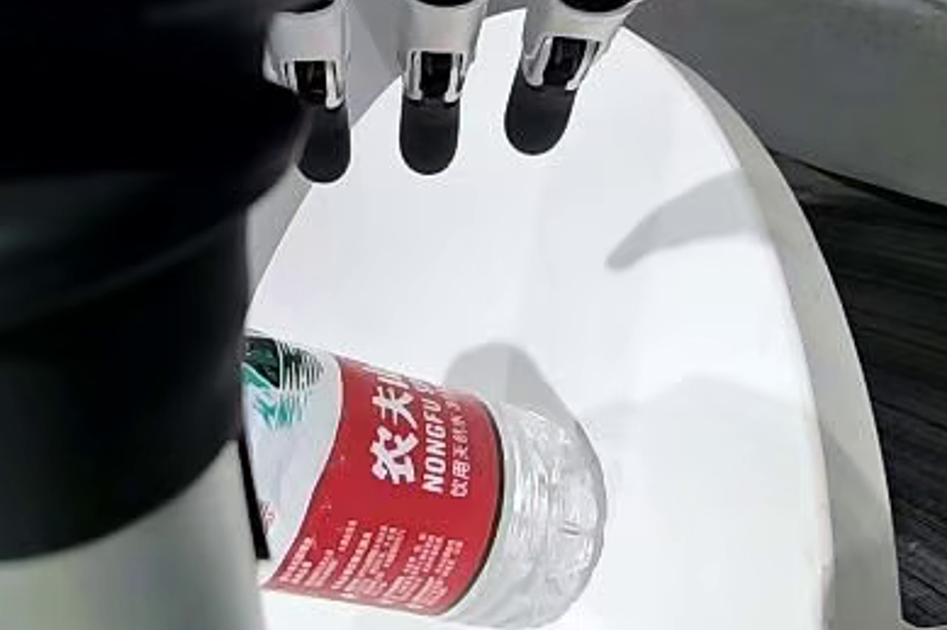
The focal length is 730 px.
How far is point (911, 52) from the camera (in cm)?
28.1
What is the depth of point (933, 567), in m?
0.586
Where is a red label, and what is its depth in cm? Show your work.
Location: (405, 502)
Endpoints: (366, 602), (435, 387)
Span in pixels = √((435 - 366)² + (602 - 387)²) = 226 px
Real span ≈ 5.4 cm
Distance from the camera = focal length × real span / span in pixels = 730 × 5.4 / 226 = 17.4 cm
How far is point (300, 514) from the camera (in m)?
0.160
